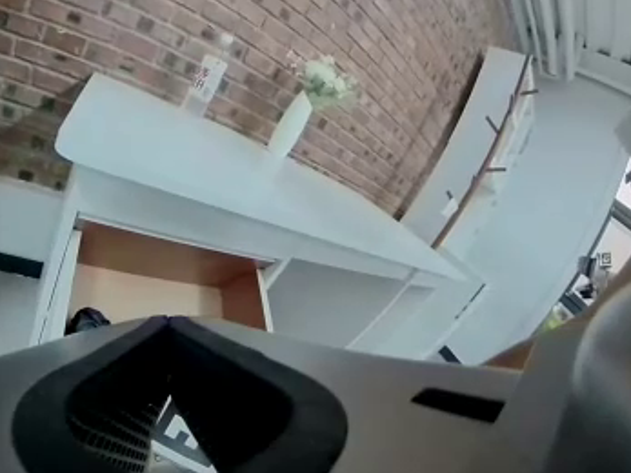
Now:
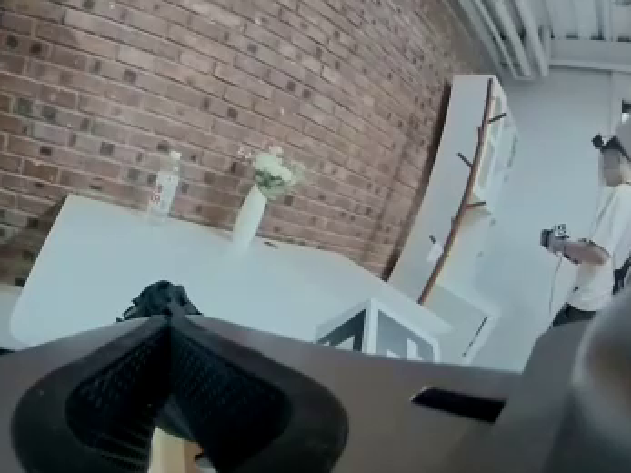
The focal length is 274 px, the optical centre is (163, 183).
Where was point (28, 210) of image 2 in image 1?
[44, 87]
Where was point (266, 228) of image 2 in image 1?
[297, 149]
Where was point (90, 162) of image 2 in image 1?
[123, 37]
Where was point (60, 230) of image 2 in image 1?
[97, 88]
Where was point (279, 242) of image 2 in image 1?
[307, 167]
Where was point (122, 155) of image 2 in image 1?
[161, 35]
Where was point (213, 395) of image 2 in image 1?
on the gripper
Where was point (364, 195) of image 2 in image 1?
[389, 139]
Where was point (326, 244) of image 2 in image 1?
[346, 180]
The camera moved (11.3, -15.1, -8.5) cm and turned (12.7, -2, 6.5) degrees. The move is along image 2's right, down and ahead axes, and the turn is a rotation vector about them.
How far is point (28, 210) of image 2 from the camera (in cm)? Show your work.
Match in image 1: (44, 87)
Lens distortion: too large to triangulate
Estimated depth ~ 81.6 cm
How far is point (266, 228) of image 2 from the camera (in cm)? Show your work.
Match in image 1: (297, 149)
Lens distortion: too large to triangulate
Estimated depth ~ 104.2 cm
